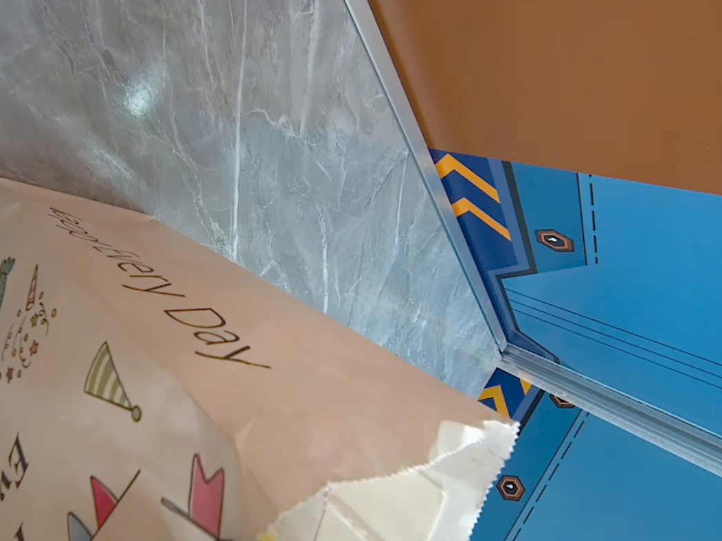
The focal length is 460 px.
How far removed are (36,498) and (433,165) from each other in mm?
551

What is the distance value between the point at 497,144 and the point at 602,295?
0.912 feet

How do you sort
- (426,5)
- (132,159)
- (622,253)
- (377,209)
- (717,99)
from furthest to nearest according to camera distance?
(622,253)
(377,209)
(426,5)
(717,99)
(132,159)

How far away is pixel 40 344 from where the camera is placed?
0.484 ft

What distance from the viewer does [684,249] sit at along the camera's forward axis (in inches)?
21.89

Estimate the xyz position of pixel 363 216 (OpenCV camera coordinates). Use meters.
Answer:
(-0.003, -0.054, 0.527)

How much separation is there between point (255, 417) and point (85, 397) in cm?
6.0

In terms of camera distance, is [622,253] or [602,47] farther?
[622,253]

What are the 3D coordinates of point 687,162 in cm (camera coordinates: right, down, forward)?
(24.7, -7.7, 45.5)

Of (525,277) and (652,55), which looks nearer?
(652,55)

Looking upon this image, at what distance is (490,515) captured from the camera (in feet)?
3.085

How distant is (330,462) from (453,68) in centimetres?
45.3

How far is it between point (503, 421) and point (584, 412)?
93.0 cm

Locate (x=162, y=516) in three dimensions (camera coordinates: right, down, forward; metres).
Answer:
(-0.045, 0.053, 0.096)

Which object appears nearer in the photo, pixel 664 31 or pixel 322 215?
pixel 664 31

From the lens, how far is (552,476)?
94.6cm

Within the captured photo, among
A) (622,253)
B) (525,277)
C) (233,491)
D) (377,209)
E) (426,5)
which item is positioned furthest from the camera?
(525,277)

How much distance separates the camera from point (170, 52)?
1.006 feet

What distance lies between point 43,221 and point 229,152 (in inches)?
7.43

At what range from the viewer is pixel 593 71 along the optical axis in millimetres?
423

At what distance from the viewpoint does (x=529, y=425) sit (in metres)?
0.997

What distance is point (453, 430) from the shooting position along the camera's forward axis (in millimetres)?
132

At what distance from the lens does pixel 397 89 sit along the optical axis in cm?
50.9
